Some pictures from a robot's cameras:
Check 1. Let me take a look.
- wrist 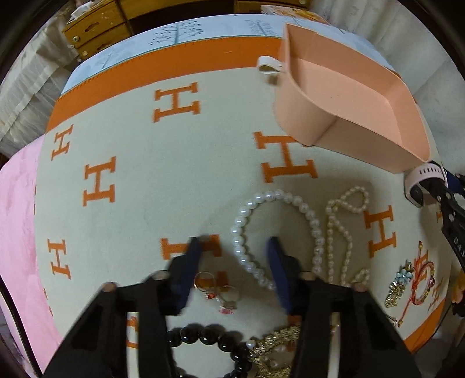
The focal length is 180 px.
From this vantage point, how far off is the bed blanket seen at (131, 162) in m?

Roughly 0.138 meters.

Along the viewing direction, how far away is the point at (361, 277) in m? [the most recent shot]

It's 0.117 meters away.

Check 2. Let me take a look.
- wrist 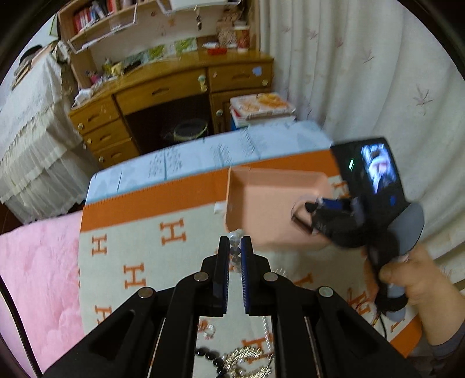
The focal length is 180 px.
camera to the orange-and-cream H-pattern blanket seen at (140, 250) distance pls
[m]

About 0.278 meters.

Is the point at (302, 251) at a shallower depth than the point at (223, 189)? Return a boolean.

True

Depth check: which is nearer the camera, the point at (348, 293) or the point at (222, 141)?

The point at (348, 293) is closest.

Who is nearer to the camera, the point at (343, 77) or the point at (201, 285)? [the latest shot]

The point at (201, 285) is in front.

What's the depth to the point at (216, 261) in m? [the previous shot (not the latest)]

Depth: 0.123 meters.

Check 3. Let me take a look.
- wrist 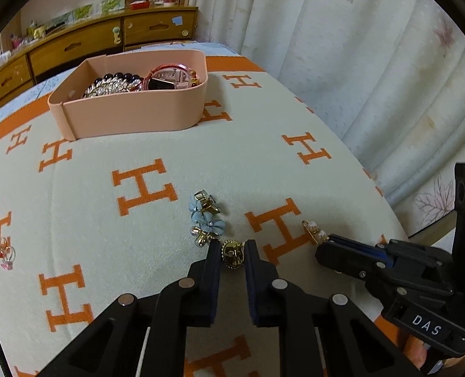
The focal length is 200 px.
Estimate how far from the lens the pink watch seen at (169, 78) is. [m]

Somewhere near 0.191 meters.

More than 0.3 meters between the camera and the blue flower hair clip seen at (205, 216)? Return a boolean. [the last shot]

False

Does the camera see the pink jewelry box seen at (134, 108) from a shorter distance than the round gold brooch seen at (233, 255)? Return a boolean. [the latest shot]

False

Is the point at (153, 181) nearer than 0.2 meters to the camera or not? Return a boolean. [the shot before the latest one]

False

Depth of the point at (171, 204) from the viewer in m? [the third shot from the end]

Roughly 0.131 meters.

